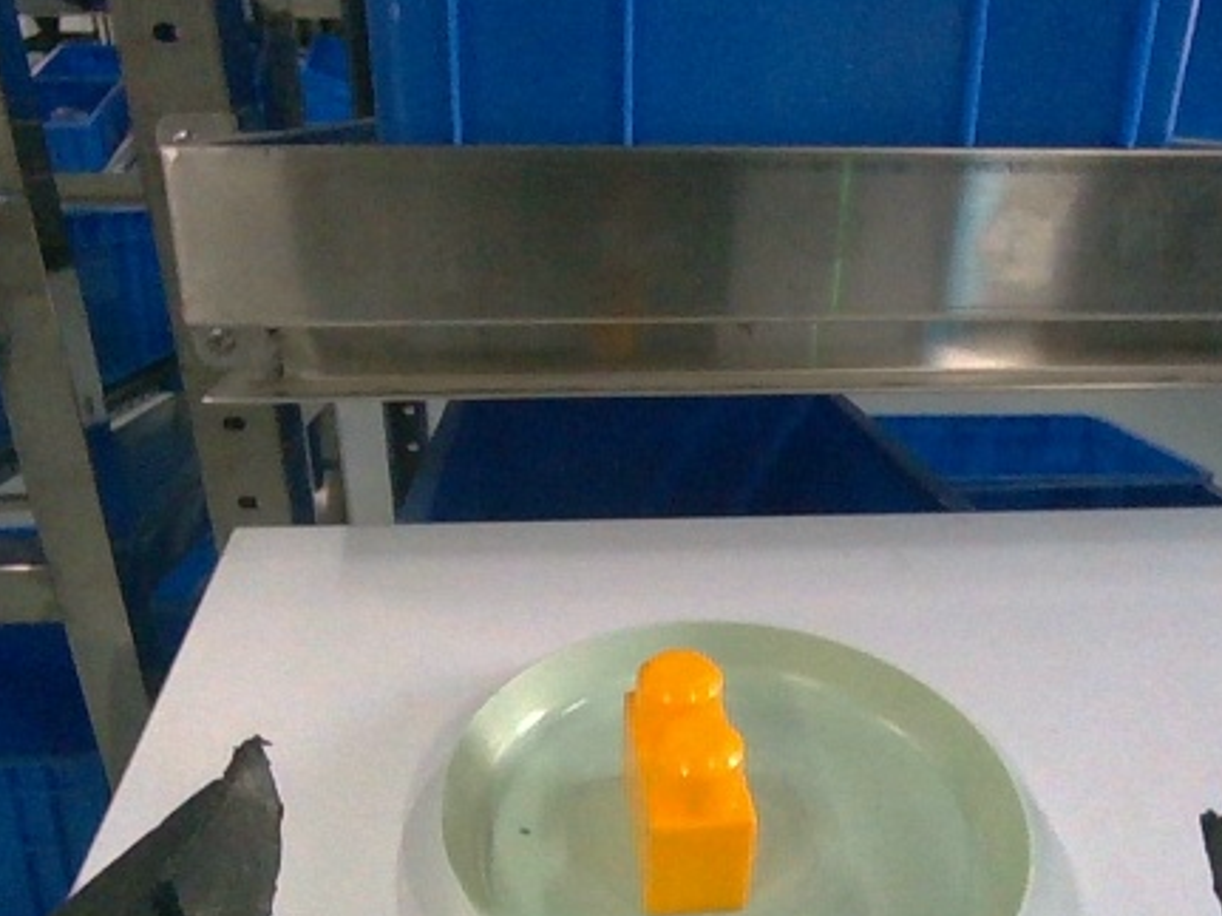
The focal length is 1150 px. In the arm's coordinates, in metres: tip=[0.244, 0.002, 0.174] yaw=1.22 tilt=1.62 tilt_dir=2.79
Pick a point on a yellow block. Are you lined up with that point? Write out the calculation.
Yellow block: pixel (687, 786)
Going straight down, the gripper lands: below the image
Error right in the image: about 0.008 m
Error up in the image: about 0.174 m
Image right, in the arm's axes = (cos(yaw), sin(yaw)) = (cos(1.22), sin(1.22)) = (0.344, 0.939)
Image up, in the arm's axes = (-sin(yaw), cos(yaw)) = (-0.939, 0.344)
Move = error right * image right + error up * image up = 0.008 * (0.344, 0.939) + 0.174 * (-0.939, 0.344) = (-0.161, 0.067) m
Target = tip + move = (0.244, 0.002) + (-0.161, 0.067) = (0.083, 0.069) m
Length of the move = sqrt((-0.161)^2 + 0.067^2) = 0.174 m
Lined up (within 0.02 m)? 0.174 >= 0.02, so no
